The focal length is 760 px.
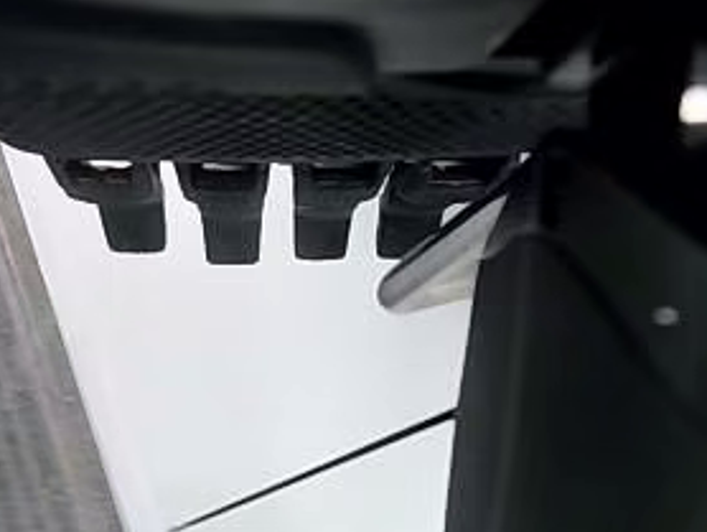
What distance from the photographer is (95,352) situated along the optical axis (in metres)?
0.561

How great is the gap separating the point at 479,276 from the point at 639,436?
0.018 meters

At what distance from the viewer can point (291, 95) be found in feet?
0.216

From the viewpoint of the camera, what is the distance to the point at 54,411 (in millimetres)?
622

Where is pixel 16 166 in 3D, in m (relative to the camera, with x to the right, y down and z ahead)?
(-0.301, -0.089, 0.667)

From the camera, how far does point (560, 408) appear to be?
0.169 feet

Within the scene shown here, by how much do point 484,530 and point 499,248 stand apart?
2.2cm

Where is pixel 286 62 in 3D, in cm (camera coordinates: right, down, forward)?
(-0.5, -1.5, 5.8)

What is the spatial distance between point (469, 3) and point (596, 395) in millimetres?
28

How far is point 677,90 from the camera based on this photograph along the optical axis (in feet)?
0.186

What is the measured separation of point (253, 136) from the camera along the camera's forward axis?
7.8 cm

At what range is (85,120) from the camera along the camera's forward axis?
0.074m

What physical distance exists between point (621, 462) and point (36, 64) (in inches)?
1.99

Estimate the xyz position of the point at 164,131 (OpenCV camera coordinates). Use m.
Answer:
(-0.019, -0.014, 0.078)

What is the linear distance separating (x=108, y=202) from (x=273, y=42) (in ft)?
0.210

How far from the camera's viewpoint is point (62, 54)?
0.057m

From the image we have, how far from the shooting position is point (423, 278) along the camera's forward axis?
0.110 m
